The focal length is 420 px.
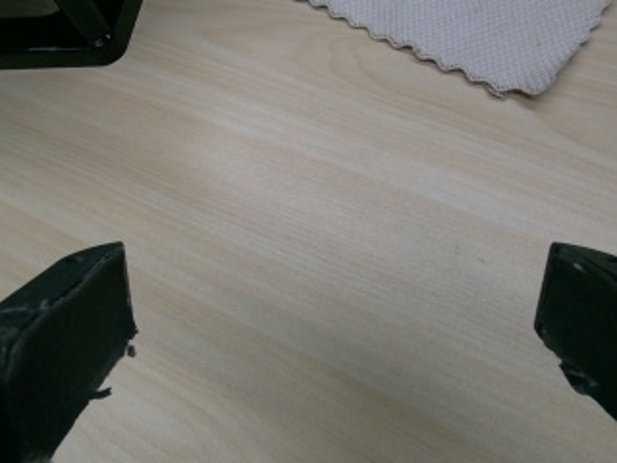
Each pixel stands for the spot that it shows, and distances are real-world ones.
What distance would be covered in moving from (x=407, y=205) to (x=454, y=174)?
2.5cm

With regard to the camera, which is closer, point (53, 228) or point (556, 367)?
point (556, 367)

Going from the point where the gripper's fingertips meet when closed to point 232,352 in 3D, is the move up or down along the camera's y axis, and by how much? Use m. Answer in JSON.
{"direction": "down", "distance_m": 0.041}

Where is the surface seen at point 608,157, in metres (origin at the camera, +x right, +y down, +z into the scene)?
(0.127, -0.032, 0.180)

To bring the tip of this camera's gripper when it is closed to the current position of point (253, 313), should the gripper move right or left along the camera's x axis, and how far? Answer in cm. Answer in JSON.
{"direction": "left", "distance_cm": 2.8}

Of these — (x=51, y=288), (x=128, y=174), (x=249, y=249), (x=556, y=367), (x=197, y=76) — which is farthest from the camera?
(x=197, y=76)

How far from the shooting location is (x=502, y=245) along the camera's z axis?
17.0cm

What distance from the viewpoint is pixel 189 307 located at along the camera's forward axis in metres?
0.172

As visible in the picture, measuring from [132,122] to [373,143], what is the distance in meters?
0.124

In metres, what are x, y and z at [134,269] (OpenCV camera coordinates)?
(-0.077, 0.017, 0.181)

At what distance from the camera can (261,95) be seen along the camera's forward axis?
213mm

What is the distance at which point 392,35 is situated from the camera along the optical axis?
21.8 cm

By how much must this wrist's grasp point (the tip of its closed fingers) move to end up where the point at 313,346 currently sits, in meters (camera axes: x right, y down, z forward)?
(-0.004, 0.038, 0.048)

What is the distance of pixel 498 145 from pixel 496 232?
0.042m

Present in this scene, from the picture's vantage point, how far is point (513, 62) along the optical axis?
204mm

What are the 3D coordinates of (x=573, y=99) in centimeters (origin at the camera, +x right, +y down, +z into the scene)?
(12.1, -6.0, 19.3)

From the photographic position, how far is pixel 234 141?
0.665 feet

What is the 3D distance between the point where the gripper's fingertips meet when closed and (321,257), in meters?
0.063

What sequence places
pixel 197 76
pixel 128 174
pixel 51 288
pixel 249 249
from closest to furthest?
pixel 51 288
pixel 249 249
pixel 128 174
pixel 197 76

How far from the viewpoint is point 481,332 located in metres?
0.157

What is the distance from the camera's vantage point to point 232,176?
195 millimetres

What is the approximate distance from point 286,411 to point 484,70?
0.179 m

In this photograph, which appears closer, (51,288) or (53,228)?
(51,288)

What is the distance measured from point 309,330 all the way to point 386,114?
0.108 meters

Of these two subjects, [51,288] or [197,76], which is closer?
[51,288]

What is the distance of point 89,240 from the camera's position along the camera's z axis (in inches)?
7.45

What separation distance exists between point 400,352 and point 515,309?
0.047 metres
